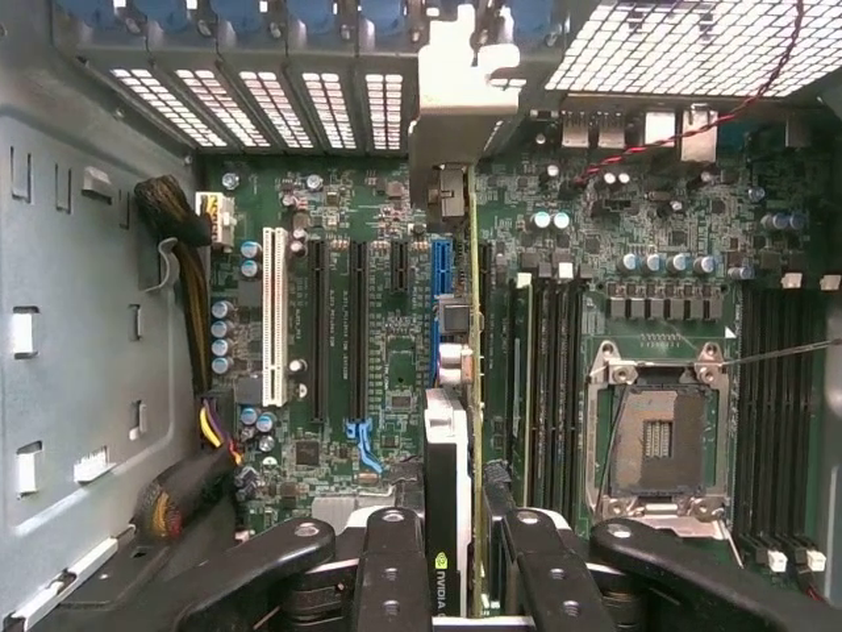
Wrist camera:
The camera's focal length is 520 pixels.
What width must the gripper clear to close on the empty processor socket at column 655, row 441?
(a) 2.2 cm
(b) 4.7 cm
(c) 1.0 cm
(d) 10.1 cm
b
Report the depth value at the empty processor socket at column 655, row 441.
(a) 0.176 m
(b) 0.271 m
b
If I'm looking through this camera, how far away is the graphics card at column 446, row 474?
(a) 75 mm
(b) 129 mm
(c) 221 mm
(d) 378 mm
b
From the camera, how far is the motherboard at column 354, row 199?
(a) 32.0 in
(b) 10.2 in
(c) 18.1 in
b
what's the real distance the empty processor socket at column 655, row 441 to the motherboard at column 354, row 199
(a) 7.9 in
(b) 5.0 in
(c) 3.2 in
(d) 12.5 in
a
